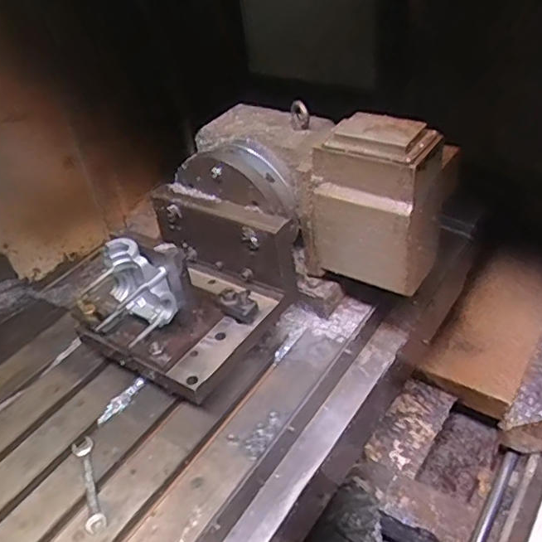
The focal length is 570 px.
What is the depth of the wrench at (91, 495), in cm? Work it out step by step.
Edges: (81, 439), (97, 532)
Physical size across the line of sight ~ 15.6 cm
Size in the image = sqrt((97 - 81)**2 + (532 - 439)**2) = 94 px
Distance = focal length * physical size / size in the image = 570 * 15.6 / 94 = 94.6 cm
